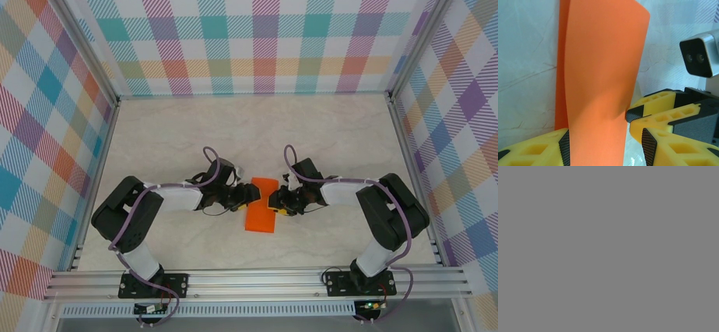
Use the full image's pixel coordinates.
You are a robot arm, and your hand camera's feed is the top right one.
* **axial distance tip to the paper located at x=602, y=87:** 36 millimetres
